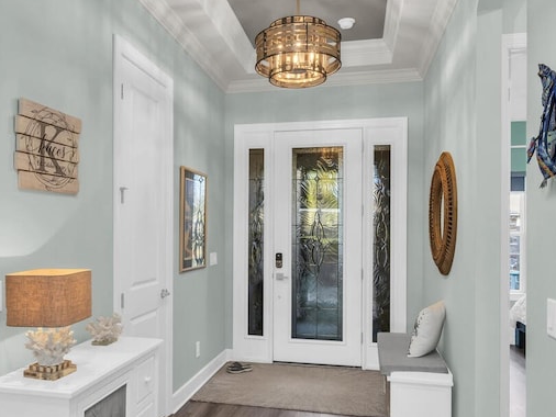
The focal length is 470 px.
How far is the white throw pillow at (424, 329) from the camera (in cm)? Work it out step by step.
Edge pixels: (435, 302), (421, 357)
Actual size ≈ 37.6 cm
Size in the image = √((435 - 421)² + (357 - 302)²) = 57 px
Depth = focal length × actual size / size in the image = 470 × 37.6 / 57 = 310.0 cm
